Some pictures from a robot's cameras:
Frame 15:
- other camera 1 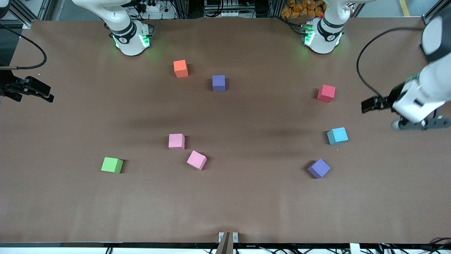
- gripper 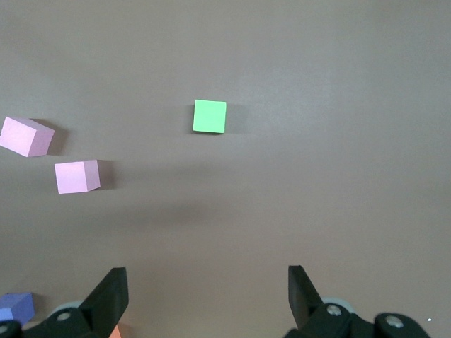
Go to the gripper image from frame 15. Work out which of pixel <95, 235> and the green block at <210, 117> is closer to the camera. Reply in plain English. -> The green block at <210, 117>, I think.
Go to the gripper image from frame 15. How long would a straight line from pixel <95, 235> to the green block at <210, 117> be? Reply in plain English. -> Around 382 millimeters.
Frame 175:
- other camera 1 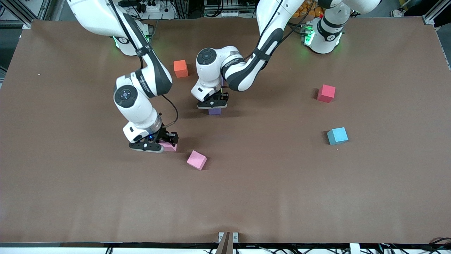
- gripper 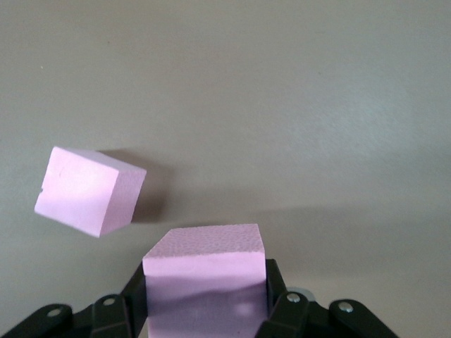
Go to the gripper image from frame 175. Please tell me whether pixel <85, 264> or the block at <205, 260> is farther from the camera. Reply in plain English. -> Pixel <85, 264> is further away.
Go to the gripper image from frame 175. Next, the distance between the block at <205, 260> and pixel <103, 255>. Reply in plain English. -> Somewhere around 208 millimeters.
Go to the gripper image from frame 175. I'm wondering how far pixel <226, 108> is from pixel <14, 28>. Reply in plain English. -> It comes to 253 millimeters.
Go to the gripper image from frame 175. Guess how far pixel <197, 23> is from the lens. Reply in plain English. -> Depth: 279 millimeters.
